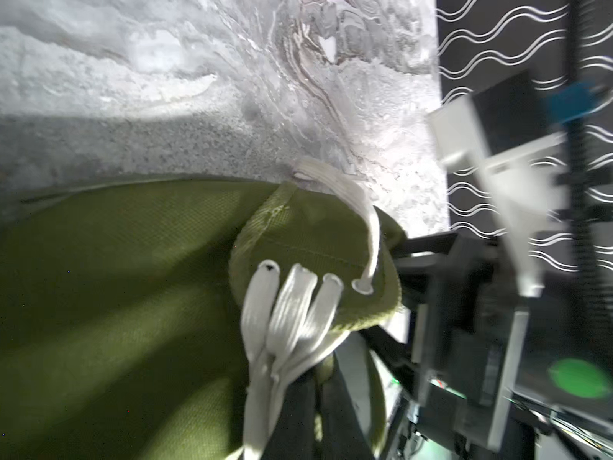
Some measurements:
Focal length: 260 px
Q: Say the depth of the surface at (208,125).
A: The estimated depth of the surface at (208,125) from the camera is 130 millimetres.
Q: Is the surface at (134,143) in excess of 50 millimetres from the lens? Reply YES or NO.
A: YES.
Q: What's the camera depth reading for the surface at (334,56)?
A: The surface at (334,56) is at a depth of 195 millimetres.
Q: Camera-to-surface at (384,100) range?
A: From where the picture was taken, the surface at (384,100) is about 258 millimetres away.
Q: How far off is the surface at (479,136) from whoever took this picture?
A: The surface at (479,136) sits 120 millimetres from the camera.
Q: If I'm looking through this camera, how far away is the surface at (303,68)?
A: The surface at (303,68) is at a depth of 172 millimetres.
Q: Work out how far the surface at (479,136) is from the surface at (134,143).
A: As the crow flies, the surface at (479,136) to the surface at (134,143) is 156 millimetres.
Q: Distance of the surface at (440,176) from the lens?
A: The distance from the camera to the surface at (440,176) comes out to 413 millimetres.
